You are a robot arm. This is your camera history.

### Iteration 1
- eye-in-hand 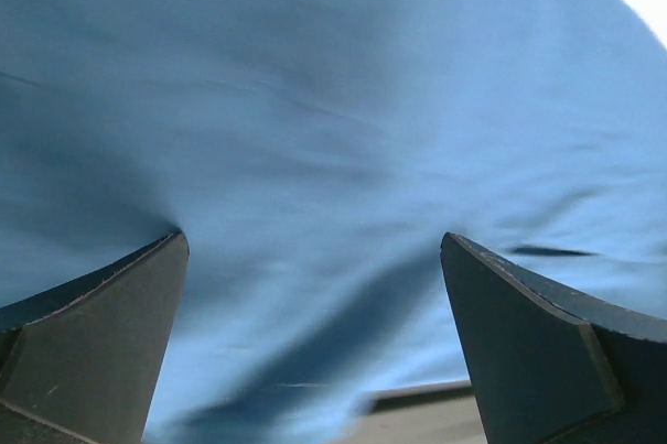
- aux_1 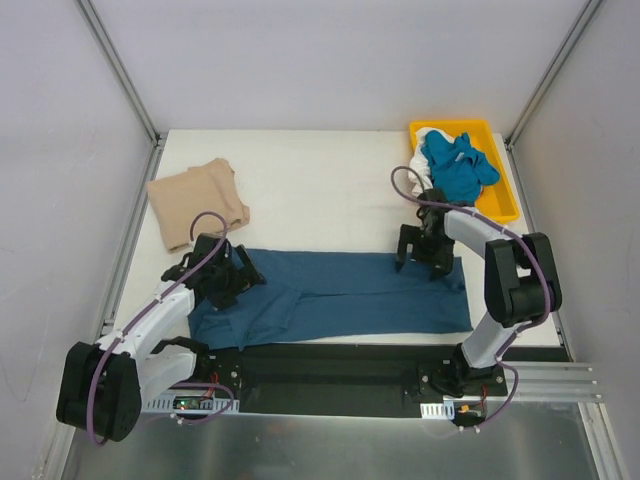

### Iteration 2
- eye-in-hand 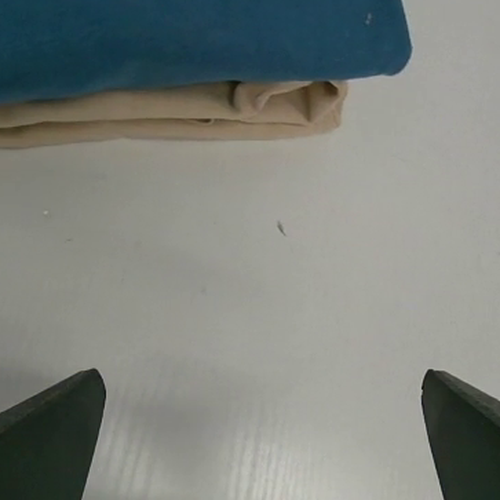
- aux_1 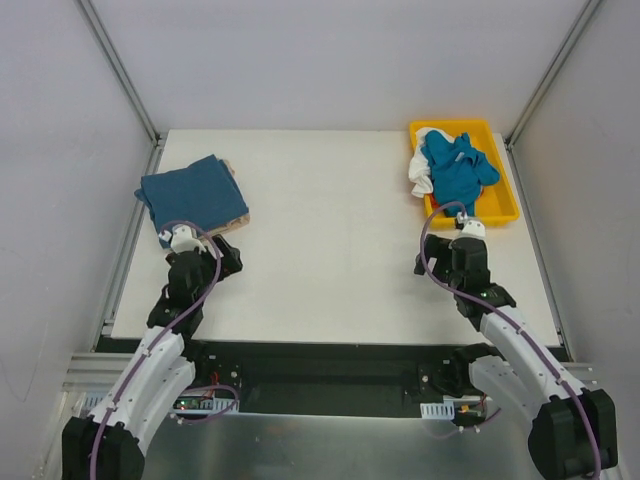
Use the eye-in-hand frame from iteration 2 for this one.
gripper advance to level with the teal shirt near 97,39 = 114 millimetres
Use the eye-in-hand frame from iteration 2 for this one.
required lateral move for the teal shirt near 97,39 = Left
